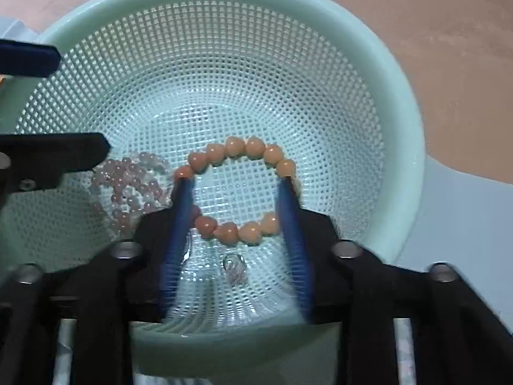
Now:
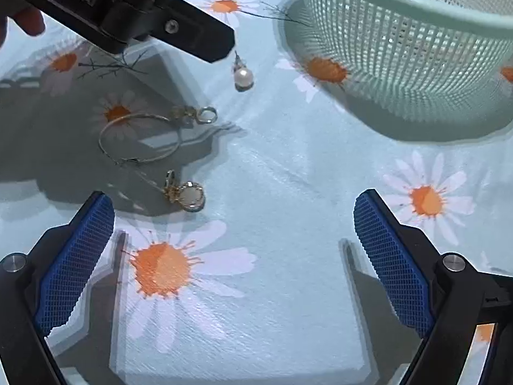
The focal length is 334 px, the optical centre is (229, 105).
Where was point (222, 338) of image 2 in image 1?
out of view
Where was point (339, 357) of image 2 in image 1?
out of view
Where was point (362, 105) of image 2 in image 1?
hidden
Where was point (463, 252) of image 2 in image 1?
out of view
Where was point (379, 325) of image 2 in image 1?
out of view
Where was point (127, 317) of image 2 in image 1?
out of view
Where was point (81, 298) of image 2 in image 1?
out of view
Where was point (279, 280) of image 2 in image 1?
out of view
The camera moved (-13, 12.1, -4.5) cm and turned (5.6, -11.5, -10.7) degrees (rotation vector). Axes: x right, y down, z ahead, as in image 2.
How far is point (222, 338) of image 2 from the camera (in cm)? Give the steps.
Same point in image 1: out of view, so can't triangulate
Depth by eye ≈ 10.0 cm
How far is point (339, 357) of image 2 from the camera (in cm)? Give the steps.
Same point in image 1: out of view, so can't triangulate
Depth by eye ≈ 9.1 cm
